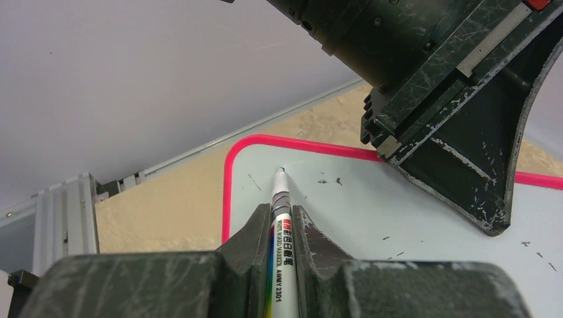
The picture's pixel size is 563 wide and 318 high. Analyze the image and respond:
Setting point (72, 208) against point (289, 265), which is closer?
point (289, 265)

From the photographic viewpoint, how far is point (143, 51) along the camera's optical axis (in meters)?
0.441

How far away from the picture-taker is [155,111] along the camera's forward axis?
51.6 cm

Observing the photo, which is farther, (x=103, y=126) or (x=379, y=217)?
(x=103, y=126)

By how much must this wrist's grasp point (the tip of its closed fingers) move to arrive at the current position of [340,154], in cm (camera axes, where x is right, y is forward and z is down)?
(3.3, 1.9, -3.1)

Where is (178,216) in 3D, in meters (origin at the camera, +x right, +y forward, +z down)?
(-0.173, 0.462, 0.085)

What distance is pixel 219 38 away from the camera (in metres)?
0.487

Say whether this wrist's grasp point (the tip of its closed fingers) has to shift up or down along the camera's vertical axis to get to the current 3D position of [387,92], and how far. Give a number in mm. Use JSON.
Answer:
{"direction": "up", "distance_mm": 59}

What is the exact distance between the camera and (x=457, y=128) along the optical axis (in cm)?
13.4

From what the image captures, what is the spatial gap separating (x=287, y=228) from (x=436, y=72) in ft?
0.274

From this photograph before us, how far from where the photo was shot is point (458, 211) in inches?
5.99

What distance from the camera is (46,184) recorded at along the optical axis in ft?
1.665

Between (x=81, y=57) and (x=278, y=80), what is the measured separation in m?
0.341

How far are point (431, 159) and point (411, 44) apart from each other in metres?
0.056

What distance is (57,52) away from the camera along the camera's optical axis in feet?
1.276

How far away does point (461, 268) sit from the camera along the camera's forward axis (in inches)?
1.35

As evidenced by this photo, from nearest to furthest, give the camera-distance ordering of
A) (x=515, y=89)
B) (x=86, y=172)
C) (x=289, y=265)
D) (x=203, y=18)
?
(x=289, y=265) < (x=515, y=89) < (x=203, y=18) < (x=86, y=172)

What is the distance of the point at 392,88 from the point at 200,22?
16.55 inches

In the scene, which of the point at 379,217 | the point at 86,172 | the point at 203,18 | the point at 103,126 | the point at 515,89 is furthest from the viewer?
the point at 86,172

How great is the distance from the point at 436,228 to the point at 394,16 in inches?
4.58

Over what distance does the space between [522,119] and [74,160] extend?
2.001ft

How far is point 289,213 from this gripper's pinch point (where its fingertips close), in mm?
23

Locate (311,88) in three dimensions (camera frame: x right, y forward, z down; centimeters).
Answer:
(5.7, 66.6, -17.3)

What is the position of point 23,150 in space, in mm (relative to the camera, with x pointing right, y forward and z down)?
(-417, 451, -21)

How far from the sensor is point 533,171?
1.493 feet

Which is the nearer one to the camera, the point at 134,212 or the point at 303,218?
the point at 303,218

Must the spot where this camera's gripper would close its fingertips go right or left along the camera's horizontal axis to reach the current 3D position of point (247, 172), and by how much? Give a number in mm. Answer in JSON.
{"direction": "left", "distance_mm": 22}
